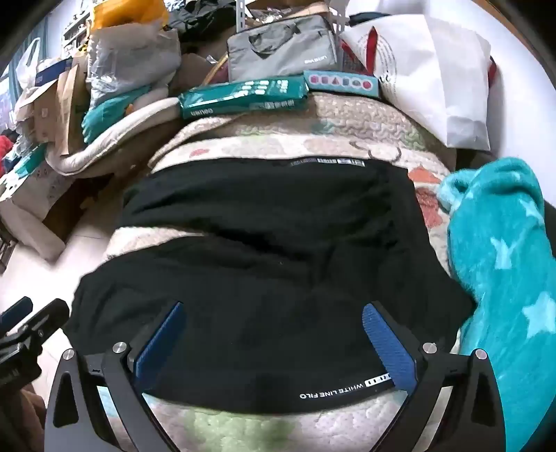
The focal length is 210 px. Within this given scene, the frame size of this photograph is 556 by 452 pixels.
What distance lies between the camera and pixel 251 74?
1.850 ft

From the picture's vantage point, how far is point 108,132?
1.309 ft

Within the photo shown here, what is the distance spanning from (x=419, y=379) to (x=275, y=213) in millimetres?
238

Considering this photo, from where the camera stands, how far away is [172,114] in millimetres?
443

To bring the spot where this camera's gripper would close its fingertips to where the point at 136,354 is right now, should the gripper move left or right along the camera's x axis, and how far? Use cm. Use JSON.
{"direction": "left", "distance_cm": 5.6}

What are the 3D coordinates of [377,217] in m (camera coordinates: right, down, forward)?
(0.136, -0.029, 0.259)

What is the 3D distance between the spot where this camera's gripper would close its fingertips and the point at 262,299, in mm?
84

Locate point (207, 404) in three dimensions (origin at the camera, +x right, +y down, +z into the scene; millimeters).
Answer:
(-59, 144, 139)

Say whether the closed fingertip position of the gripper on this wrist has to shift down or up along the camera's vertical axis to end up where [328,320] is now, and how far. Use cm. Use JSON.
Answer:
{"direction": "down", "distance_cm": 4.1}

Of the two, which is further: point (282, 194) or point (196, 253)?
point (282, 194)

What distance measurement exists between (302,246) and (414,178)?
28.2 cm

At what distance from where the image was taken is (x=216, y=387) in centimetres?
14.9

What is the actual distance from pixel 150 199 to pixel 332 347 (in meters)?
0.34

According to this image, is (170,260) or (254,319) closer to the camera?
(254,319)

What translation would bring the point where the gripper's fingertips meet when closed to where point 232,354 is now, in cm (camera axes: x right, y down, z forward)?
(-4.0, 6.8, 4.3)

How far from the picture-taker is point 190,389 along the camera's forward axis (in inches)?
5.77

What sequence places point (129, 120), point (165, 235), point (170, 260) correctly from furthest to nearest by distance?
point (129, 120) → point (165, 235) → point (170, 260)

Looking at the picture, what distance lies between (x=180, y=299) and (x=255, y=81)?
0.54 meters

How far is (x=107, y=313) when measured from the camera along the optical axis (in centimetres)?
18.8

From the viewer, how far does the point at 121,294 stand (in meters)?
0.20

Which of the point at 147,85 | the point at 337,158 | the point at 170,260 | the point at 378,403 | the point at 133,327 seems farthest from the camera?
the point at 147,85

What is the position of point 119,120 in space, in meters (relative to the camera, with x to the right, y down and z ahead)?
(-0.471, -0.361, 0.442)

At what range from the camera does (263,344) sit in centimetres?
17.9

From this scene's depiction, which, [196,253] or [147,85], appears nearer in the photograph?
[196,253]

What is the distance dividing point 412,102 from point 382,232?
38.9 centimetres

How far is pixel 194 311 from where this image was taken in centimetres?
19.8

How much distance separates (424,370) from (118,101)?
780mm
